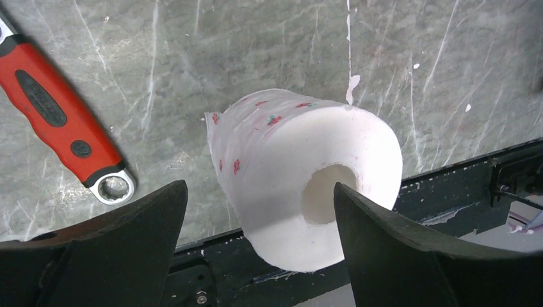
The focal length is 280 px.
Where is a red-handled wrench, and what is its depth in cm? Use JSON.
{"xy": [42, 95], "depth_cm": 18.5}
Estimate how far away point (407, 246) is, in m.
0.07
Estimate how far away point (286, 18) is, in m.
0.24
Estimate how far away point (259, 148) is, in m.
0.14
